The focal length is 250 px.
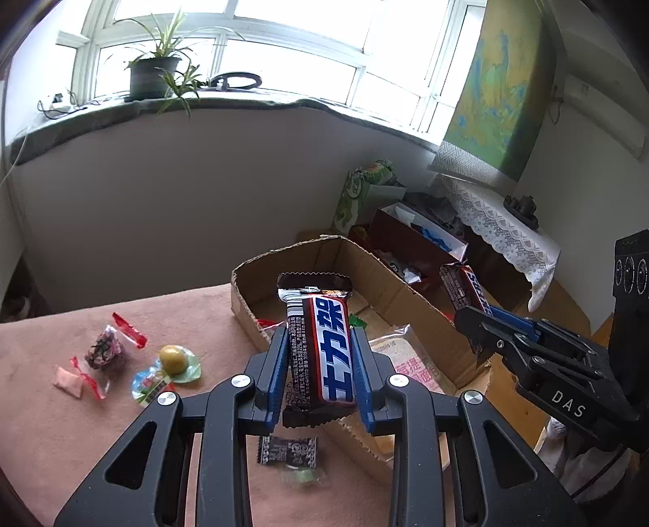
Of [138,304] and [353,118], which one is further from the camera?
[353,118]

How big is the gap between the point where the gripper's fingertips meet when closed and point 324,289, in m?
0.024

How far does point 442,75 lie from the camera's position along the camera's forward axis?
1.393m

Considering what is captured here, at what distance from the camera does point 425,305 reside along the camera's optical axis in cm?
27.0

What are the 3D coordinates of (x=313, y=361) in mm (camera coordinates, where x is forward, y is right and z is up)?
(104, -3, -40)

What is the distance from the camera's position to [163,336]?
8.75 inches

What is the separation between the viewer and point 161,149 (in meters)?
0.466

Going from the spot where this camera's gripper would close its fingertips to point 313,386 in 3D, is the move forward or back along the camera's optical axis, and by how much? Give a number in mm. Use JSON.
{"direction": "back", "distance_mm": 32}

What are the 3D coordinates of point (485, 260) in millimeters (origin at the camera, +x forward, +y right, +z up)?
(1164, 919, 52)

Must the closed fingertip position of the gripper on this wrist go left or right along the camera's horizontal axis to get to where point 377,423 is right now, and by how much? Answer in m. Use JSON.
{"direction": "right", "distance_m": 0.018}

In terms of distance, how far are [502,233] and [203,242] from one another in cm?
113.7

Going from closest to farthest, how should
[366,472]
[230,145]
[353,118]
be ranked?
[366,472], [230,145], [353,118]

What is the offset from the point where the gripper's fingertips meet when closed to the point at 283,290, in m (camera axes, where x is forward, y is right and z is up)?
(0.002, -0.019, 0.024)

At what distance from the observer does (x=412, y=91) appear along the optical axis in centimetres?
148.1

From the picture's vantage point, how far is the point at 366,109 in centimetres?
148.1

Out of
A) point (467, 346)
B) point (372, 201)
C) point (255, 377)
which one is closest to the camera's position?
point (255, 377)

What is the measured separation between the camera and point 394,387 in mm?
75

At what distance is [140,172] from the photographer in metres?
0.468

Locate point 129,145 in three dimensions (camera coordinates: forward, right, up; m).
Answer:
(0.409, -0.452, 0.295)

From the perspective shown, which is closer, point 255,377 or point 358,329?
point 255,377

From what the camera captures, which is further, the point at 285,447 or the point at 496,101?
the point at 496,101

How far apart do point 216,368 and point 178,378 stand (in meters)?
0.041

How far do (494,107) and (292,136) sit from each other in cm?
112.6

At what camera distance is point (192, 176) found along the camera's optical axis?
56.2 cm

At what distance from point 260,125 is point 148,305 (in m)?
0.534

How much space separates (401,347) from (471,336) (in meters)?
0.103

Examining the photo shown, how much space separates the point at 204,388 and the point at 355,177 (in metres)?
0.771
